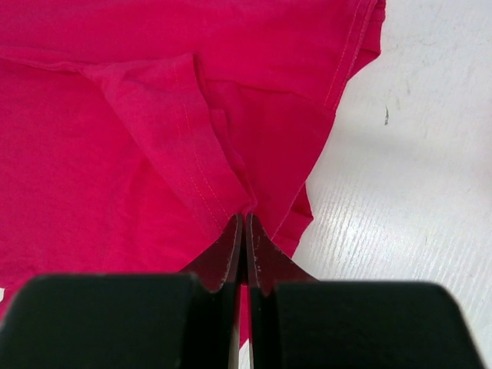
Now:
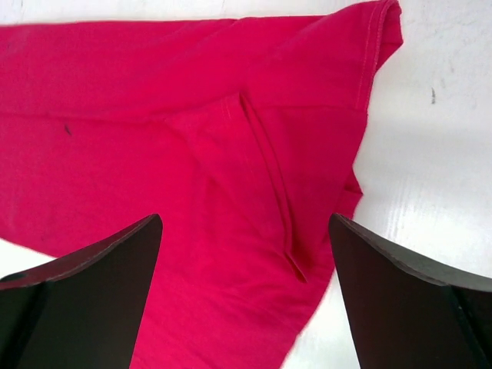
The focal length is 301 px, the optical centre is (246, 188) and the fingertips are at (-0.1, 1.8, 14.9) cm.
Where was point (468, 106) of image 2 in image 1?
[419, 133]
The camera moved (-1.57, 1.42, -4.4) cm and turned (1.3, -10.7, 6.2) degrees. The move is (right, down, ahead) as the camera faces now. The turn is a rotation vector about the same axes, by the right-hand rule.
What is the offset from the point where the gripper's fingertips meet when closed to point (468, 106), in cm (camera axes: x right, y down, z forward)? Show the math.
In image 1: (419, 133)
Lens distortion: small
Without the rotation = (419, 133) rotated by (-1.3, 10.7, -6.2) degrees = (495, 109)
Parallax in x = 495 − 468 = 27 px
Pixels from centre = 495 − 246 = 249 px
Depth = (focal length × move right − pixels from centre × move ahead) / parallax = (301 × (-1.57) − 249 × (-4.4)) / 27 = (-472.57 − (-1095.6)) / 27 = 623.03 / 27 = 23.1 cm
Right of the camera ≈ 17.2 cm
Down from the camera ≈ -6.4 cm
From the fingertips = (right, down, depth) − fingertips = (17.2, -6.4, 23.1) − (-0.1, 1.8, 14.9) = (17.3, -8.2, 8.2) cm
Is that point where the fingertips would close? no
